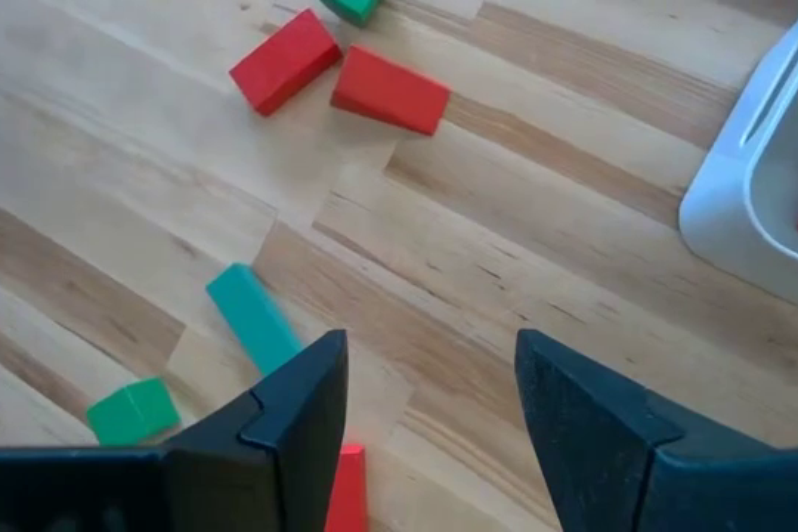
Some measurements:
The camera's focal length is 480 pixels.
**Question:** If you rotated the image a full 360 degrees, which side of the green cube at (135, 414) would the red block at (299, 52) be on, right or left?
[A] left
[B] right
**Answer:** [B] right

**Question:** Imagine wiping the image blank with a sideways stroke beginning at the right border. Does the green cube at (135, 414) vanish ahead of the centre point?
[A] yes
[B] no
**Answer:** [B] no

**Question:** Trimming the image upward from its lower edge, which of the red block at (299, 52) or the green cube at (135, 414) is the first to be trimmed off?
[A] the red block
[B] the green cube
**Answer:** [B] the green cube

**Question:** Trimming the picture strip by strip from its top, does the green cube at (135, 414) survive longer than the red block at (299, 52)?
[A] no
[B] yes
**Answer:** [B] yes

